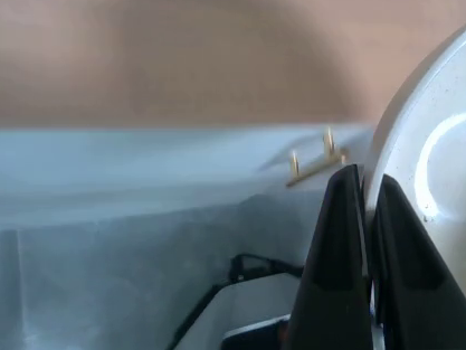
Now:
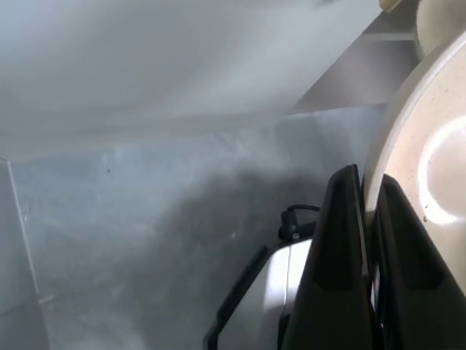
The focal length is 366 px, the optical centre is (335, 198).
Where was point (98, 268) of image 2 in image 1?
[79, 313]
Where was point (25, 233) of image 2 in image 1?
[21, 282]
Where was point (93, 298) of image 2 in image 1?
[71, 337]
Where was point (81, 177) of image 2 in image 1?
[73, 238]
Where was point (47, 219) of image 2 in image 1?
[41, 272]
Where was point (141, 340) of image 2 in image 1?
out of view
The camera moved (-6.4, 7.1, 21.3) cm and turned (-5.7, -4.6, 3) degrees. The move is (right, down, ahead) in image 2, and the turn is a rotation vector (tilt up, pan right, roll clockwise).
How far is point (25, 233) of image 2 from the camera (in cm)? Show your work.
Same point in image 1: (21, 282)
Lens distortion: small
Without the rotation = (21, 282) rotated by (5.7, 4.6, -3) degrees = (77, 255)
Disparity in x = 77 - 25 = 52 px
Pixels from centre = 77 - 335 = -258 px
Depth = (focal length * move right - pixels from centre * move ahead) / disparity = (366 * (-6.4) - (-258) * 21.3) / 52 = (-2342.4 - (-5495.4)) / 52 = 3153 / 52 = 60.6 cm
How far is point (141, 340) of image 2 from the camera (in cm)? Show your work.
Same point in image 1: out of view, so can't triangulate
Depth by eye ≈ 67.2 cm
